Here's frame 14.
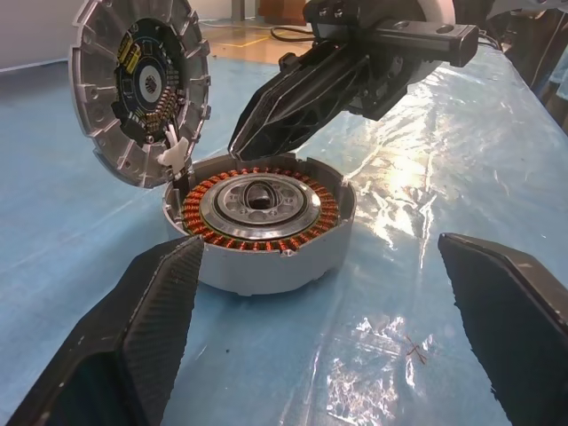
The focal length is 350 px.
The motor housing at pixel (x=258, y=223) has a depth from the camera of 6.4 inches.
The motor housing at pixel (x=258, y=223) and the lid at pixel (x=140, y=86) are 3.1 inches apart.
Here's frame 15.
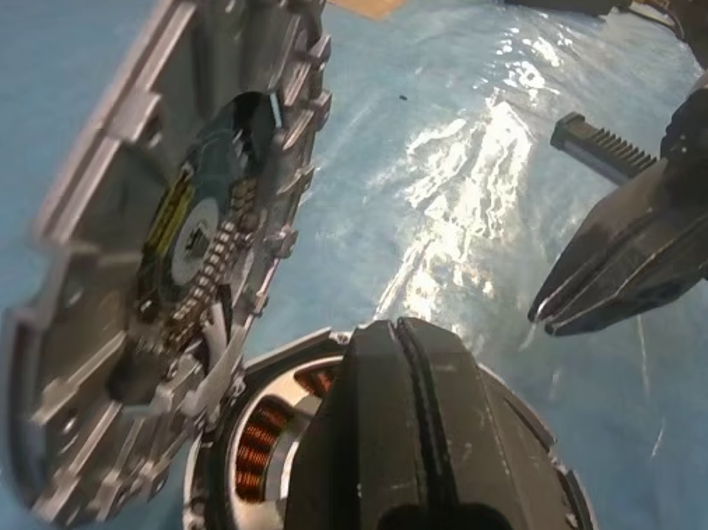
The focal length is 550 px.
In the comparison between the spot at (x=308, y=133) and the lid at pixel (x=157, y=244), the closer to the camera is the lid at pixel (x=157, y=244).
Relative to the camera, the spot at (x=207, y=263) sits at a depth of 4.3 inches.
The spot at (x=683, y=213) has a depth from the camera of 6.2 inches.
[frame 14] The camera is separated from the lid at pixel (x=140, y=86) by 5.9 inches.
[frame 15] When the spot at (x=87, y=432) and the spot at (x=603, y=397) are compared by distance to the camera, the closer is the spot at (x=87, y=432).
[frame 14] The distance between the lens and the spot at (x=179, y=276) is 3.3 inches.
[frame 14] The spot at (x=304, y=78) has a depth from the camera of 6.0 inches.
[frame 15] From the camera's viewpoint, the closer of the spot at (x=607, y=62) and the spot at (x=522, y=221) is the spot at (x=522, y=221).
